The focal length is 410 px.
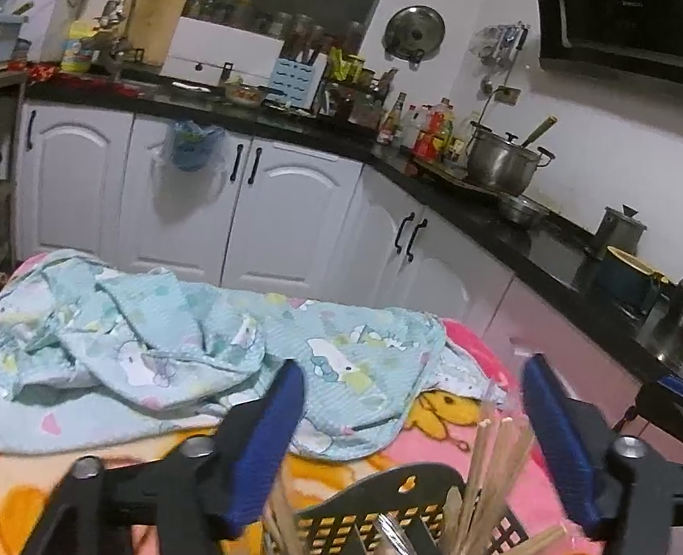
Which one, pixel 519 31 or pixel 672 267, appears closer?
pixel 672 267

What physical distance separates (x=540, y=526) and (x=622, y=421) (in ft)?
0.795

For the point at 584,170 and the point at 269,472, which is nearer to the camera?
the point at 269,472

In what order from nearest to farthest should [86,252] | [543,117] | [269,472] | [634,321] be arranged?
[269,472]
[634,321]
[86,252]
[543,117]

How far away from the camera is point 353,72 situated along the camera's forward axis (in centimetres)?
164.9

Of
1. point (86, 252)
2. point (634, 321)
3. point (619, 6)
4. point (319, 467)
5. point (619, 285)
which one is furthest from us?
point (86, 252)

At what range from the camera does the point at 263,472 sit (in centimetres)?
8.9

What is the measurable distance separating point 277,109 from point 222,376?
1.447m

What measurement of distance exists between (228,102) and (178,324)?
4.005ft

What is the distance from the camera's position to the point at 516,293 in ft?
2.389

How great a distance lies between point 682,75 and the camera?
0.718m

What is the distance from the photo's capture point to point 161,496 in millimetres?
69

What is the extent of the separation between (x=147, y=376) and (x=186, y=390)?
5.0 centimetres

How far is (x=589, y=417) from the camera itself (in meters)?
0.085

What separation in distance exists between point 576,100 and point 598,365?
3.650 ft

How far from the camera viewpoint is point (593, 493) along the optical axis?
63mm

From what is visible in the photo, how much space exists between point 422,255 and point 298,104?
1062 millimetres

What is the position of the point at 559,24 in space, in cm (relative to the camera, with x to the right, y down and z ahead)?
(73.8, -91.2, 108.7)

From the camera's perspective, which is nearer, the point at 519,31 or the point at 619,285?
the point at 619,285

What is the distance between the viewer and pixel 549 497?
0.390 metres

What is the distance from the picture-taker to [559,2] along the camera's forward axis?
1.033 metres

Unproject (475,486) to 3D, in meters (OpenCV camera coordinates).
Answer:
(0.082, 0.137, 0.229)

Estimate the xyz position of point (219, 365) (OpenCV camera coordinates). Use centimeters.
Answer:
(-12.8, 9.0, 40.3)
